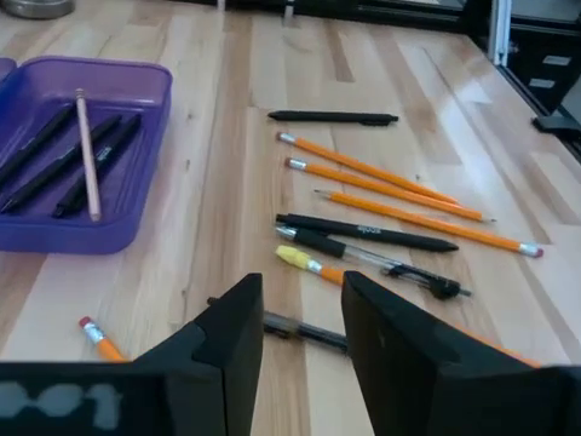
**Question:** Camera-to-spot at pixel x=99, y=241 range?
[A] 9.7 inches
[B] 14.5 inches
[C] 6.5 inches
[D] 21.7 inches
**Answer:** [A]

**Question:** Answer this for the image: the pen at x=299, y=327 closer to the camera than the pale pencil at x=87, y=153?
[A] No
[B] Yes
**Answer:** [B]

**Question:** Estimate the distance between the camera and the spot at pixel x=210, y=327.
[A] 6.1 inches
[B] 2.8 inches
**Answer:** [B]

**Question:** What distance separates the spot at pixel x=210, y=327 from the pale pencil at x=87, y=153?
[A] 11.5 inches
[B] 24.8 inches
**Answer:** [A]

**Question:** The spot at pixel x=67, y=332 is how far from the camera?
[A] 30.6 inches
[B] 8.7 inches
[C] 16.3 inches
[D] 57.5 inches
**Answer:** [B]

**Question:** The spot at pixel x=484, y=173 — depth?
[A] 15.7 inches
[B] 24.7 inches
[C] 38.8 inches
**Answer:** [A]

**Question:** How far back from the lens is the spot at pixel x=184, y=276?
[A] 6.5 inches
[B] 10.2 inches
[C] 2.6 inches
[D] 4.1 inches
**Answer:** [B]

